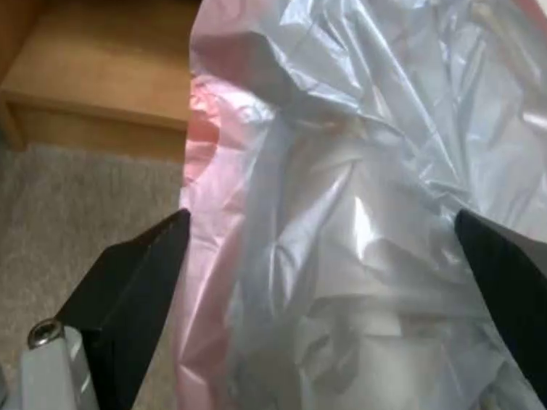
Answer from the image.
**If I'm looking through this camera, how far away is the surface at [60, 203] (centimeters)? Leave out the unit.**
40.8

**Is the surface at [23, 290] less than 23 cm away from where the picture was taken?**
No

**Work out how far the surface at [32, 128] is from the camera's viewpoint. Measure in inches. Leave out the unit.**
16.5

